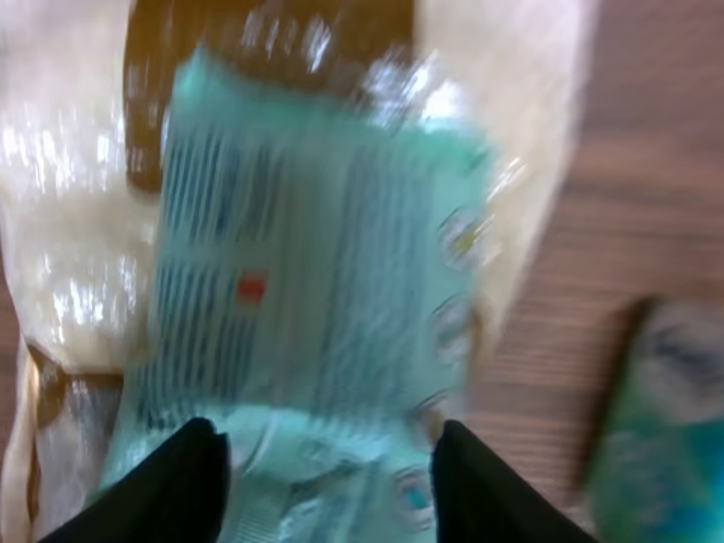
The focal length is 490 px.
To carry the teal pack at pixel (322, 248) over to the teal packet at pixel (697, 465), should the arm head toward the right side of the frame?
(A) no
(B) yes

B

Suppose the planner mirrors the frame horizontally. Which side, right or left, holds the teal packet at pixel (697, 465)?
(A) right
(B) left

B

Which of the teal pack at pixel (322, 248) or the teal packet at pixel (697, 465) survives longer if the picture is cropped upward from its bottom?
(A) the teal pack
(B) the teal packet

A

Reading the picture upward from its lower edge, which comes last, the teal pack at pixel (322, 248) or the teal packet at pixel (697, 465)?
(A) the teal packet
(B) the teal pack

B

